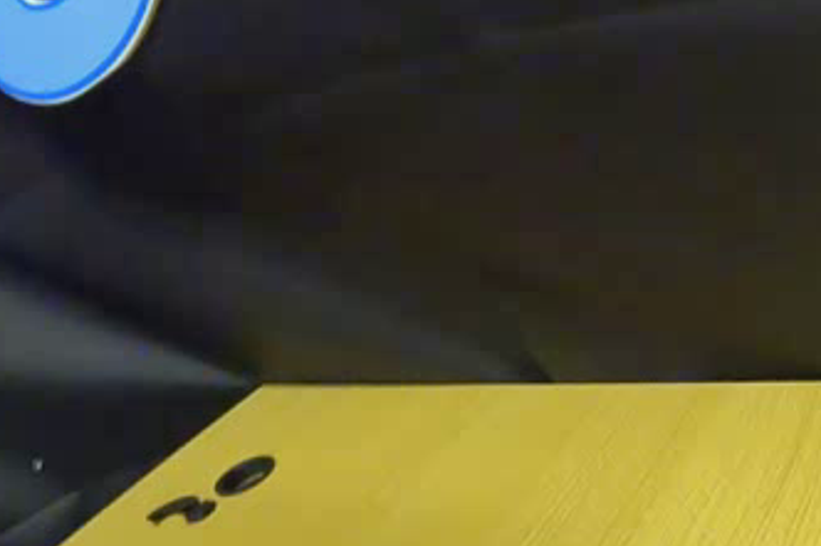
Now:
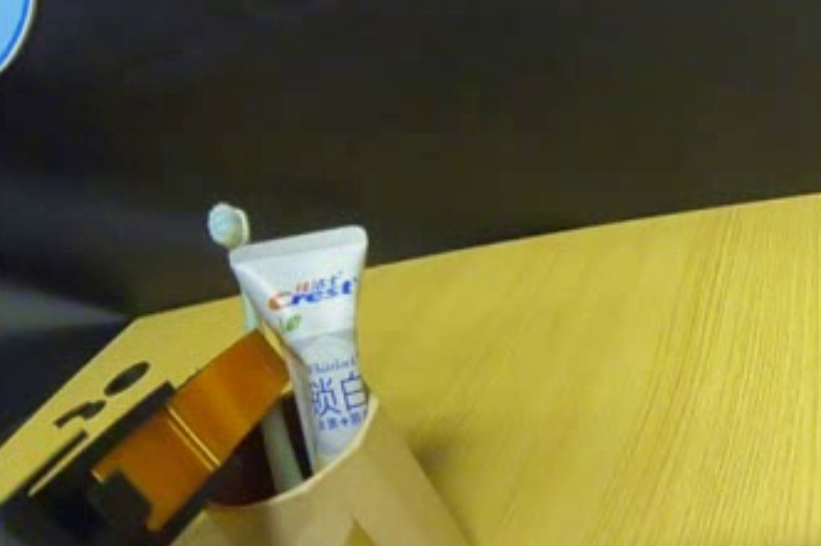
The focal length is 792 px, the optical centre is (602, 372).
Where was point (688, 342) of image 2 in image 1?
out of view
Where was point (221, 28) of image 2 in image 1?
[428, 47]
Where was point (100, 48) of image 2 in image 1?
[246, 54]
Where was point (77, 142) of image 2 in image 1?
[207, 175]
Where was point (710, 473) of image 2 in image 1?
out of view
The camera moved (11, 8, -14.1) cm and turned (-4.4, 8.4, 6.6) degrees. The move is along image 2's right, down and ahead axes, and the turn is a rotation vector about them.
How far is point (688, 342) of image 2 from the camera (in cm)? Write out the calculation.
Match in image 1: out of view, so can't triangulate
Estimated depth: about 41.5 cm
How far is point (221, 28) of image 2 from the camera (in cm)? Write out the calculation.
Match in image 1: (428, 47)
Lens distortion: too large to triangulate
Estimated depth: about 46.3 cm
